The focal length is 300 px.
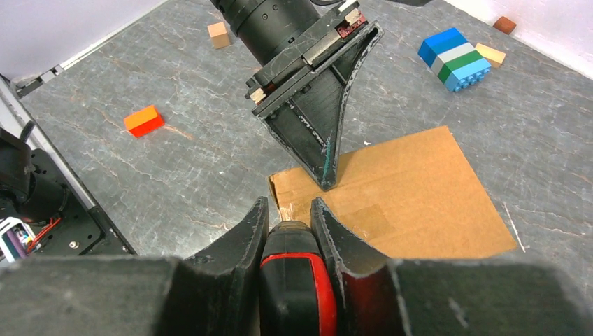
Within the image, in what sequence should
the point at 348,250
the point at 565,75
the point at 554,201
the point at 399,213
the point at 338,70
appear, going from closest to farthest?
the point at 348,250, the point at 338,70, the point at 399,213, the point at 554,201, the point at 565,75

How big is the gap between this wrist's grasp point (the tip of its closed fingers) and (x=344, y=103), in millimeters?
98

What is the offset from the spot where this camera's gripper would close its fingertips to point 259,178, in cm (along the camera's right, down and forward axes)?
(-5.1, -0.3, 30.5)

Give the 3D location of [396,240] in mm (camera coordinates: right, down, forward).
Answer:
(75, 53, 225)

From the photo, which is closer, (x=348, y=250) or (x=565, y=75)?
(x=348, y=250)

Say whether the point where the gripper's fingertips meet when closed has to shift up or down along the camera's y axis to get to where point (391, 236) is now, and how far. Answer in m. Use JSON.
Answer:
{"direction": "down", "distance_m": 0.034}

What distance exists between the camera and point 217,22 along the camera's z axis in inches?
23.11

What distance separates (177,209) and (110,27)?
0.44 m

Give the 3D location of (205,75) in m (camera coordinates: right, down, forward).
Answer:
(-0.158, -0.166, 0.536)

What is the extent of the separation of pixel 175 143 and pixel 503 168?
506 millimetres

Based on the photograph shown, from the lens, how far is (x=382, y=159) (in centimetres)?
24.9

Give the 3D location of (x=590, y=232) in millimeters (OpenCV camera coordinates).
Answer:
(399, 85, 405)

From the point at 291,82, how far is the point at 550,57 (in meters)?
0.57

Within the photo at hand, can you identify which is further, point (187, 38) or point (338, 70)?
point (187, 38)

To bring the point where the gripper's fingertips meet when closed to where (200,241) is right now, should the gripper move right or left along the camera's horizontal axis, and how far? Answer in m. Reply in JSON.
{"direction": "left", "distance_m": 0.130}

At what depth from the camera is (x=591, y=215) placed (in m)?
0.41

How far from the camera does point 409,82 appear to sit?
1.684ft

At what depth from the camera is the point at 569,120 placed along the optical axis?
0.47m

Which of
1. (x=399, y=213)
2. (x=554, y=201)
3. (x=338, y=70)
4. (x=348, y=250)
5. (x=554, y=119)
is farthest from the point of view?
(x=554, y=119)

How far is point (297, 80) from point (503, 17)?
573 mm

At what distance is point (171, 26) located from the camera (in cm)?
58.7

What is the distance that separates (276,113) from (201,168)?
284 mm

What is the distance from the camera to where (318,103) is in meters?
0.22

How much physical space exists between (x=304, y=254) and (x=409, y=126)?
0.44m

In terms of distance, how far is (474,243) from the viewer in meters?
0.23

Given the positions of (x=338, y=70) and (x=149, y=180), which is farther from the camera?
(x=149, y=180)

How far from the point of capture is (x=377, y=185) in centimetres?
24.0
